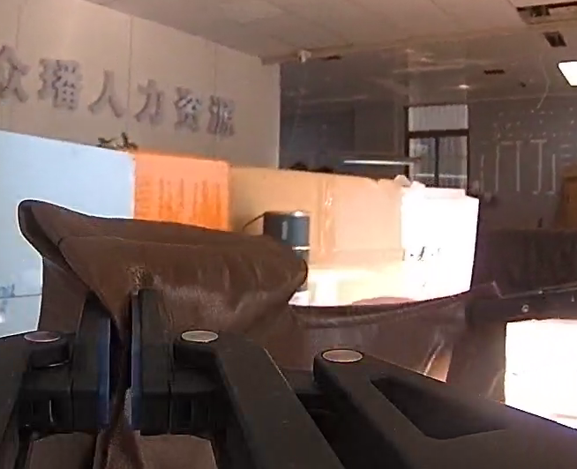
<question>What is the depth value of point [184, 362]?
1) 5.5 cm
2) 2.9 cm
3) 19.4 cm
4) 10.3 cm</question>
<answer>4)</answer>
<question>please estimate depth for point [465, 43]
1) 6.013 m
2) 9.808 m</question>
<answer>1)</answer>
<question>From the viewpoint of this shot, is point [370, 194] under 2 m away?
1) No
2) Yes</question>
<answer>2)</answer>
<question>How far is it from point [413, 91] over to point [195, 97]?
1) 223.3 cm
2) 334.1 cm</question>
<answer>1)</answer>
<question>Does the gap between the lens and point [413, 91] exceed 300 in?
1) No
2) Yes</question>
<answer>1)</answer>
